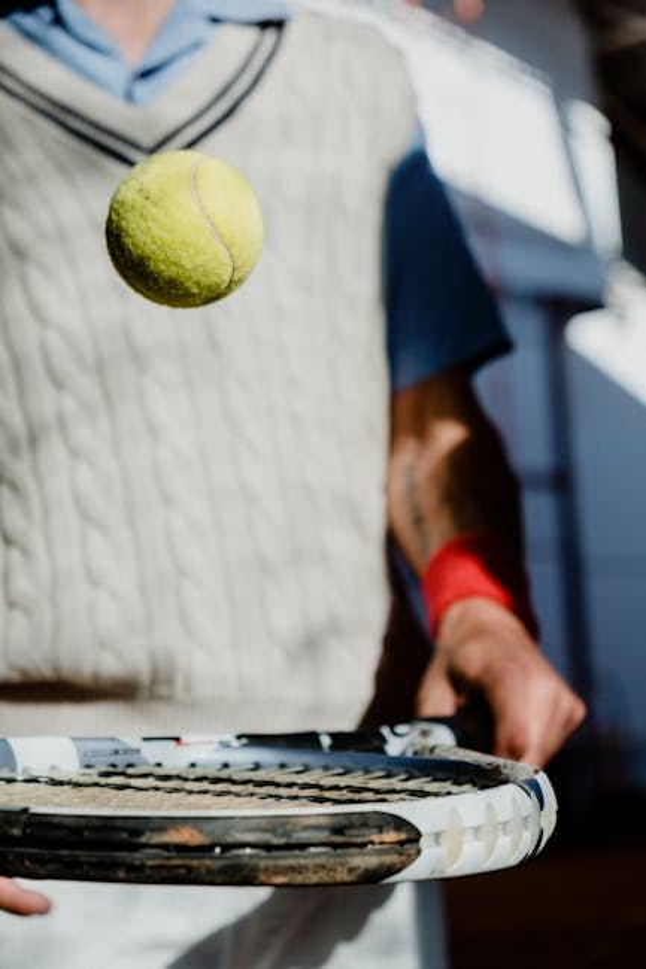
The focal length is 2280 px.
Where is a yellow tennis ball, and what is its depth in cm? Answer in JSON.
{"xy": [184, 228], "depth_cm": 108.0}
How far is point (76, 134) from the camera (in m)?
1.315
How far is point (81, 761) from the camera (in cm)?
113.2
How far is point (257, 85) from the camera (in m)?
1.367
